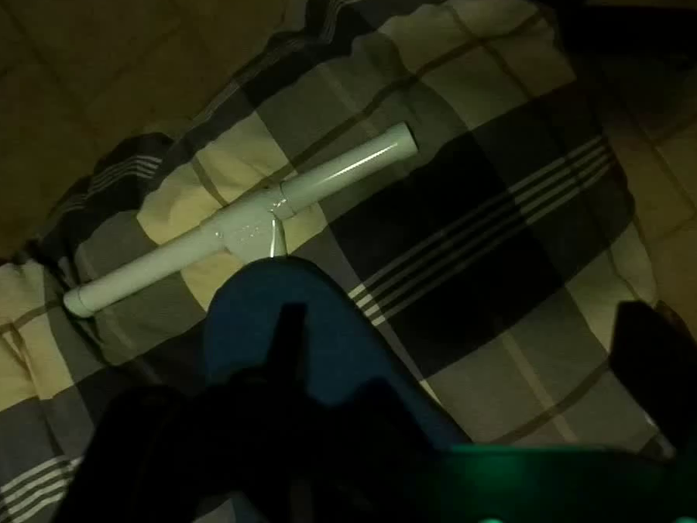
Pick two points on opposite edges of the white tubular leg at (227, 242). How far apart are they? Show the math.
Physical size ~ 34.3 cm
Edge pixels: (78, 315), (415, 153)
Size in the image = sqrt((415 - 78)**2 + (315 - 153)**2) = 374 px
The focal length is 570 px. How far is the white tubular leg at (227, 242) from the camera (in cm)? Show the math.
Distance from the camera = focal length * physical size / size in the image = 570 * 34.3 / 374 = 52.3 cm
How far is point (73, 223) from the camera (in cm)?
58.9
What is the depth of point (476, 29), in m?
0.536
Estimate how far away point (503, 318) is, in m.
0.467
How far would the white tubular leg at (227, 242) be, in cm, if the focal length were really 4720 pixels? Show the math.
Distance from the camera = focal length * physical size / size in the image = 4720 * 34.3 / 374 = 432.9 cm
